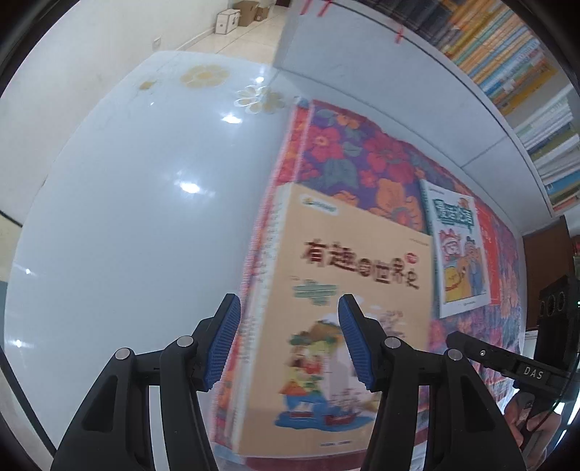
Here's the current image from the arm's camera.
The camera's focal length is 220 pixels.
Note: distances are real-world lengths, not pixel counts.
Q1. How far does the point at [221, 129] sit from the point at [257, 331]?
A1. Approximately 9.8 in

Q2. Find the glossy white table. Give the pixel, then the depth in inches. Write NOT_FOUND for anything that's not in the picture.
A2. [127, 217], 7.8 in

